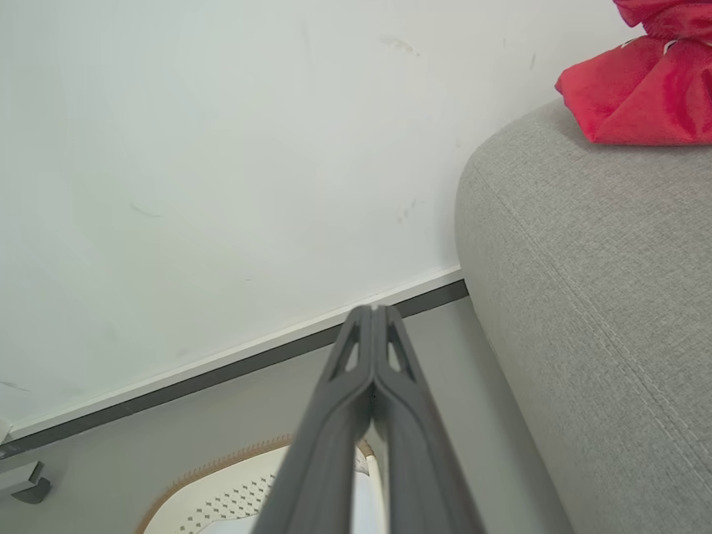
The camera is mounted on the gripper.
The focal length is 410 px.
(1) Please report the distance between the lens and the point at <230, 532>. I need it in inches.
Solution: ~19.7 inches.
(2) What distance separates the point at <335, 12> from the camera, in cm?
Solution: ~49.3 centimeters.
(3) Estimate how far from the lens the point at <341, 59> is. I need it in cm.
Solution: ~52.2 centimeters.
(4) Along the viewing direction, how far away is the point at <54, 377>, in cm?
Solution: ~79.0 centimeters.
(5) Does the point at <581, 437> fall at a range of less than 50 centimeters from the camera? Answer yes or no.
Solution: Yes.
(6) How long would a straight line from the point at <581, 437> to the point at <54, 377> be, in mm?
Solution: ~924 millimeters.
